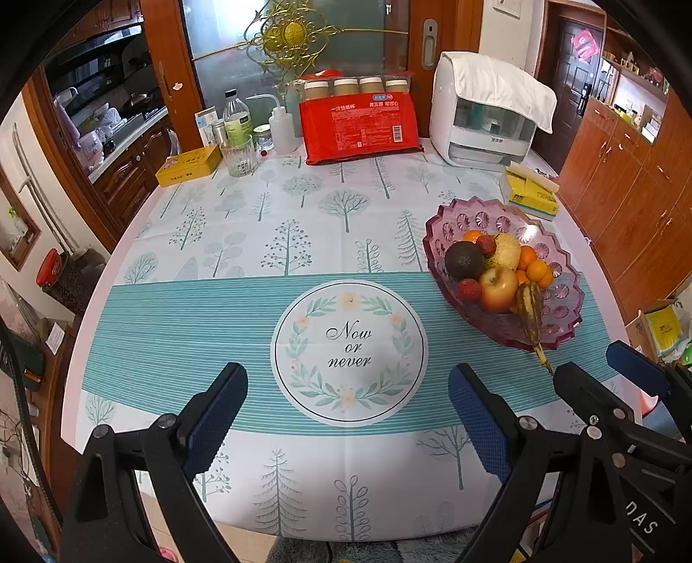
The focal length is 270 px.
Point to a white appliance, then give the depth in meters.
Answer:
[489,113], 0.435 meters

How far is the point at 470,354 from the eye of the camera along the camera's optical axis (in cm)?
32.3

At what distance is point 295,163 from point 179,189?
32.4cm

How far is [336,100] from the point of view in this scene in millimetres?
470

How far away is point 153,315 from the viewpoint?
1.202 feet

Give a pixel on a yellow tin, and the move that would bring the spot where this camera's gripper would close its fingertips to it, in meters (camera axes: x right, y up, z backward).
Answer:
[188, 166], offset (-0.416, 0.373, -0.433)

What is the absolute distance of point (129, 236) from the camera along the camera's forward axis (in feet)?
1.606

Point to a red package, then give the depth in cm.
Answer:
(361, 128), 52.0 cm

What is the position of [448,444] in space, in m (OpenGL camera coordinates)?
(0.124, -0.179, -0.262)

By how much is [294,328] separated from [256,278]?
0.109 metres

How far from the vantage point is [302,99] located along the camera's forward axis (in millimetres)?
469

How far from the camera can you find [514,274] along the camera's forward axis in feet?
1.005

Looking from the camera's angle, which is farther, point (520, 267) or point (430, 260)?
point (520, 267)

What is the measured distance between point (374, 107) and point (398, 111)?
62 mm

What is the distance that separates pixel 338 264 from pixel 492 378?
0.281 metres

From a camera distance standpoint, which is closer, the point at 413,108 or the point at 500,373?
the point at 500,373

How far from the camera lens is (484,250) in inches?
13.15

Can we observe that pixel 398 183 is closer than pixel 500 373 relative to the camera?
No

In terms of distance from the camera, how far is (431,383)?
306 millimetres

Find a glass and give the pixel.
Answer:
(237,156)

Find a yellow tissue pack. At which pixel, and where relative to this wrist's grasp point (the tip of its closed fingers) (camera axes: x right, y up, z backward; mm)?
[530, 197], offset (402, 243, -315)

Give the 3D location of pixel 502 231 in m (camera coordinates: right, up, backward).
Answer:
(0.278, 0.110, -0.400)
